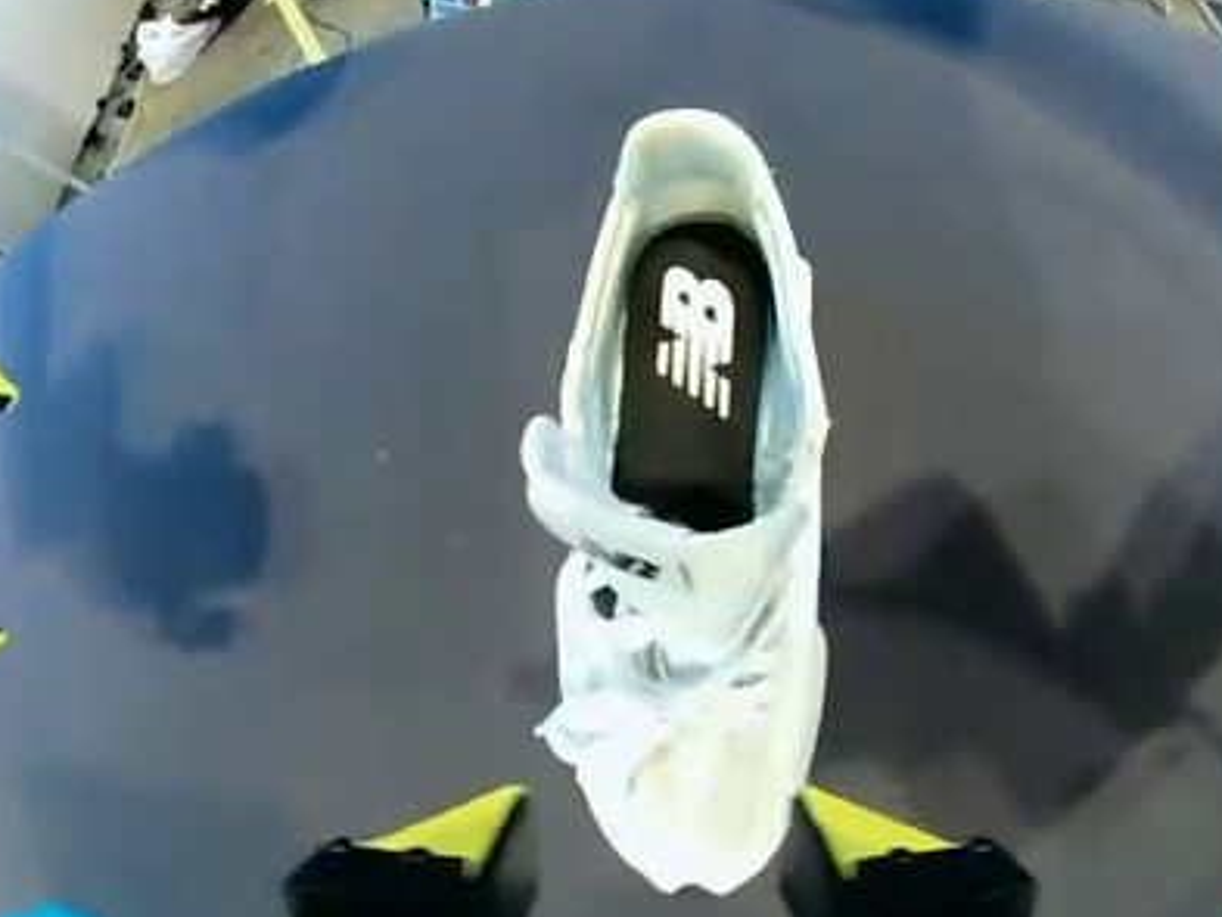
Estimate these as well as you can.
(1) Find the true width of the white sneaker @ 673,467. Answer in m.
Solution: Close to 0.088 metres.
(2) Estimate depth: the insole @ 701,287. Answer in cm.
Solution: Roughly 24.7 centimetres from the viewpoint.
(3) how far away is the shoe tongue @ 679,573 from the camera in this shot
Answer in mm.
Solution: Approximately 199 millimetres.
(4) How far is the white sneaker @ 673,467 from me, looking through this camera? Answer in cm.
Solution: That's 25.7 centimetres.
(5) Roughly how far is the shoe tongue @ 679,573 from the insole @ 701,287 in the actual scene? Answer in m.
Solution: Best guess: 0.121 metres.
